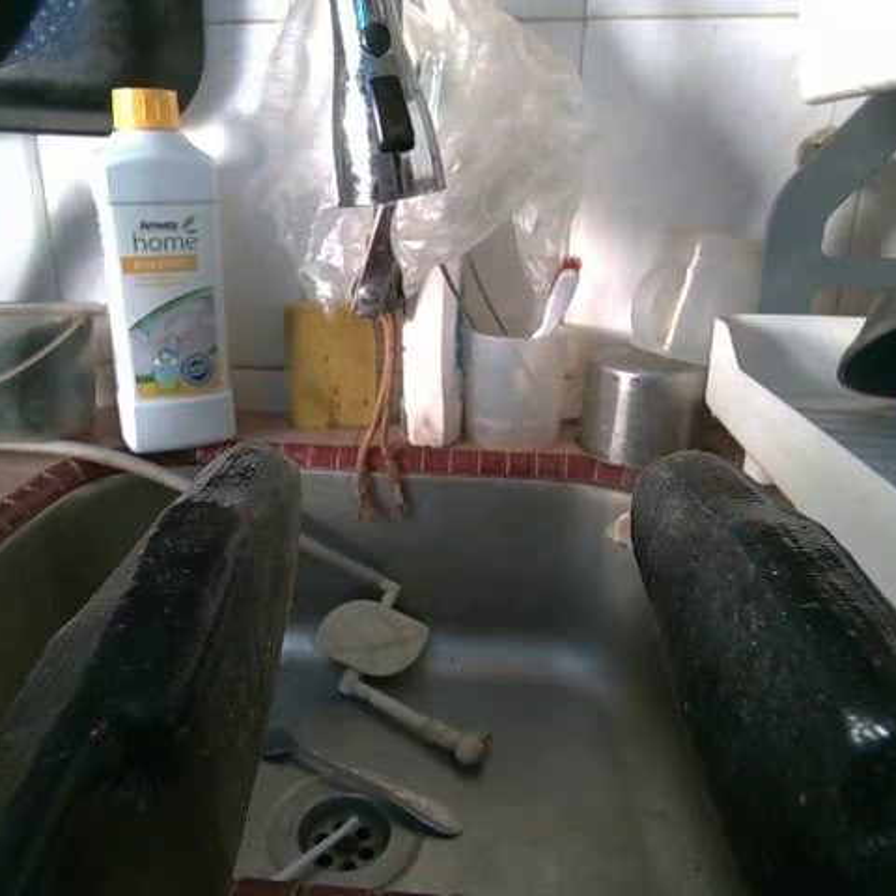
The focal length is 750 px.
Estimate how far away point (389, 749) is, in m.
0.47
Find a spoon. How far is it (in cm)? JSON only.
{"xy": [280, 745], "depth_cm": 47.2}
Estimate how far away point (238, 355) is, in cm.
58.8
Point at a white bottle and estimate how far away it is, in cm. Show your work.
Pixel: (152, 178)
Edges: (147, 90), (175, 447)
Size in the image = sqrt((175 - 147)**2 + (447 - 90)**2) = 358 px
Physical size ~ 22.8 cm
Depth = focal length * physical size / size in the image = 750 * 22.8 / 358 = 47.8 cm
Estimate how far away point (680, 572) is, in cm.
8.7
